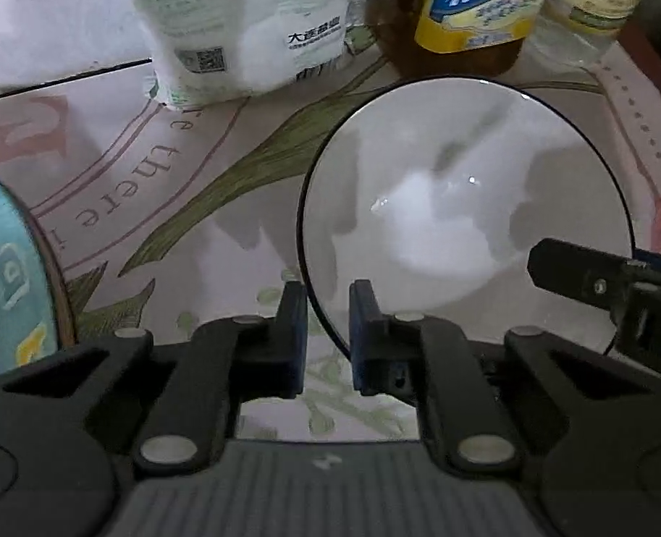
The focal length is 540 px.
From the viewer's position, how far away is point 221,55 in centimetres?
21.7

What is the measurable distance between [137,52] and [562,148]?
224 millimetres

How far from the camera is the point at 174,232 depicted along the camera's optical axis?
9.19 inches

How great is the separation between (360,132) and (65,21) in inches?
6.69

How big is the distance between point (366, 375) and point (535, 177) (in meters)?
0.13

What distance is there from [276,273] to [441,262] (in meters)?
0.07

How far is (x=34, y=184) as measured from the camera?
236mm

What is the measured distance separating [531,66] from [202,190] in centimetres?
20.3

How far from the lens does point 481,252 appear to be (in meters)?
0.21

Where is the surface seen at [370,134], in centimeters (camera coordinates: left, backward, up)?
(-1.5, -19.3, 4.9)

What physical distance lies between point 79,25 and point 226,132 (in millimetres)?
98

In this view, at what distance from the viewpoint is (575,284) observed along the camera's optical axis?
0.17 metres

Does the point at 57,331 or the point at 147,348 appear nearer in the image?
the point at 147,348

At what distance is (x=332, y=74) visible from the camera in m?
0.27

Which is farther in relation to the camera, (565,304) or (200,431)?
(565,304)

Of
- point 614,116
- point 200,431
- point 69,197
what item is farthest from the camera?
point 614,116

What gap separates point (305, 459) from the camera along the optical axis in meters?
0.06

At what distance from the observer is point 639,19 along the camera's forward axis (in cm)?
36.6

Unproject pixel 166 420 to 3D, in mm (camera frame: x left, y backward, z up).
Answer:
(22, -69, -21)

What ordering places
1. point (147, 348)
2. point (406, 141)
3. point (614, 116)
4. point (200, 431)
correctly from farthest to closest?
1. point (614, 116)
2. point (406, 141)
3. point (147, 348)
4. point (200, 431)

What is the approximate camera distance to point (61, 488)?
0.06 m

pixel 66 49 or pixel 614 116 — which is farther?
pixel 614 116

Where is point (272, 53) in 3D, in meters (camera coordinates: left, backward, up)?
(0.026, -0.227, 0.095)
